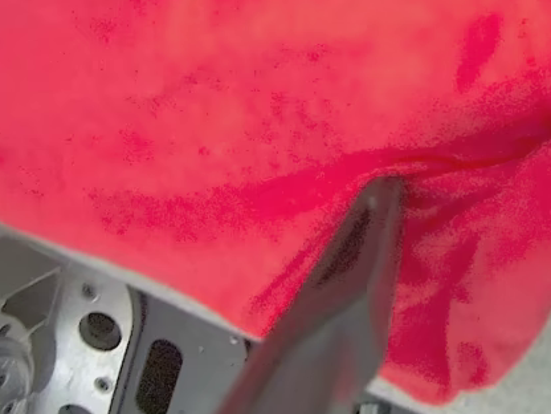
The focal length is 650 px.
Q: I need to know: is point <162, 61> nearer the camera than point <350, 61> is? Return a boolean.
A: false
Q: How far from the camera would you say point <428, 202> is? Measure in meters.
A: 0.109
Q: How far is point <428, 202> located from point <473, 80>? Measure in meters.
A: 0.023
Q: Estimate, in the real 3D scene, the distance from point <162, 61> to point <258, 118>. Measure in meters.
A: 0.022
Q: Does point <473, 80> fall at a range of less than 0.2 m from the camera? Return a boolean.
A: true
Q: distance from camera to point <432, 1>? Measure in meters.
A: 0.097
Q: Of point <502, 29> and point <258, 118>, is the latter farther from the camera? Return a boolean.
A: true
